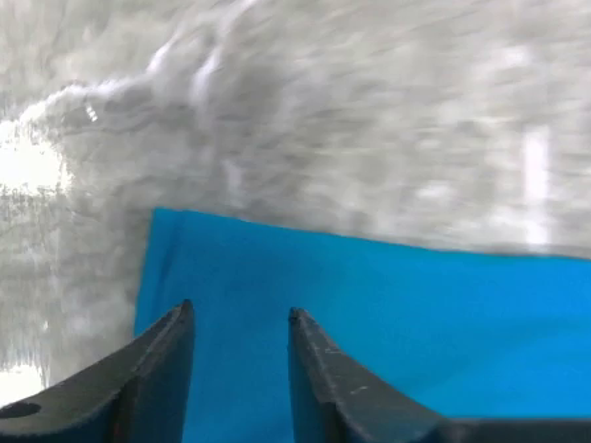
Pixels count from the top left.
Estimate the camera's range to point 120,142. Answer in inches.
Depth: 6.6in.
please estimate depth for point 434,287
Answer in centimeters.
21.3cm, roughly.
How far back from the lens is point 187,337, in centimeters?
13.8cm.
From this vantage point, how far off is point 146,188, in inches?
Point 146,188 sits about 6.8in away.
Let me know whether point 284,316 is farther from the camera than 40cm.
no
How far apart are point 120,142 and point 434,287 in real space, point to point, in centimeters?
Looks like 13.3cm.
